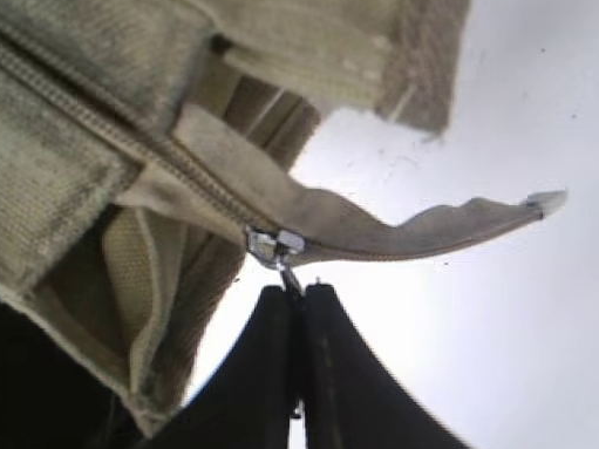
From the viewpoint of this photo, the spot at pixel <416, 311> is 12.1 in away.
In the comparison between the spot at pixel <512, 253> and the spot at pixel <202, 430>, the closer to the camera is the spot at pixel <202, 430>.
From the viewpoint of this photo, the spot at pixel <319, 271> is 12.5 in away.
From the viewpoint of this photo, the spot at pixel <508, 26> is 10.5 in away.
